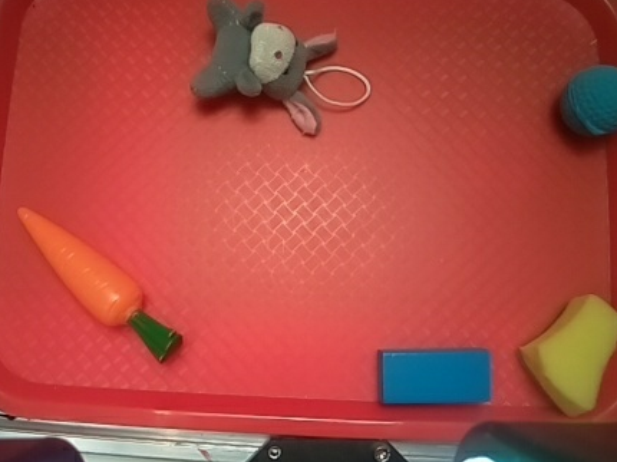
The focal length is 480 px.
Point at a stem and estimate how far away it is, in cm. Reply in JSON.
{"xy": [157, 335], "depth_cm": 26.8}
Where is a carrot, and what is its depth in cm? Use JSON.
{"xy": [85, 271], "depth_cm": 27.1}
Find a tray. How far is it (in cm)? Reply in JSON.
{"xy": [296, 233], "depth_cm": 28.8}
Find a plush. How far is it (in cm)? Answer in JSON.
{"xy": [253, 58], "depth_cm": 26.3}
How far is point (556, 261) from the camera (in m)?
0.281
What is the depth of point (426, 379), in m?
0.267
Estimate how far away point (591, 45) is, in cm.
29.1
